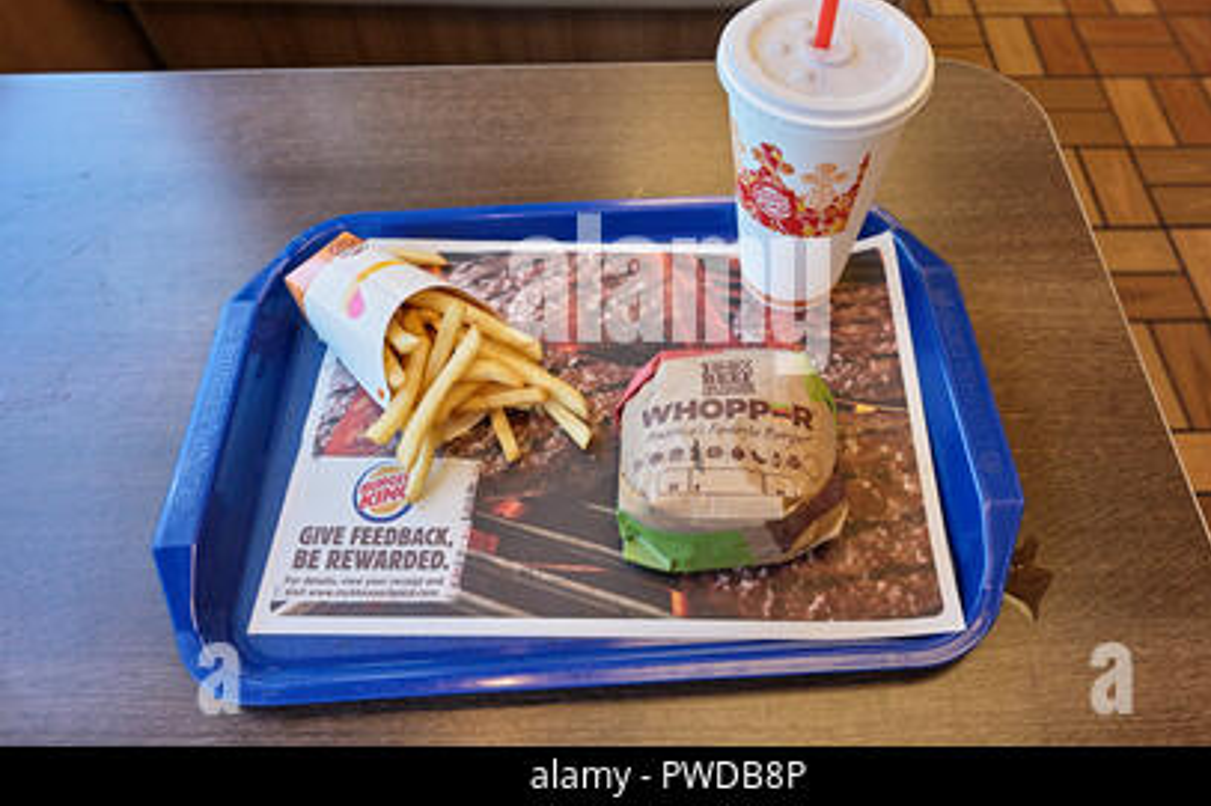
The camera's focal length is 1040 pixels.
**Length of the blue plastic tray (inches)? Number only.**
15.6

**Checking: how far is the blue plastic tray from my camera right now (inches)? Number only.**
17.7

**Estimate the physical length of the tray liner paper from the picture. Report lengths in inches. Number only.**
12.0

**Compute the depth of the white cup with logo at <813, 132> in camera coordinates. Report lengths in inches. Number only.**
18.3

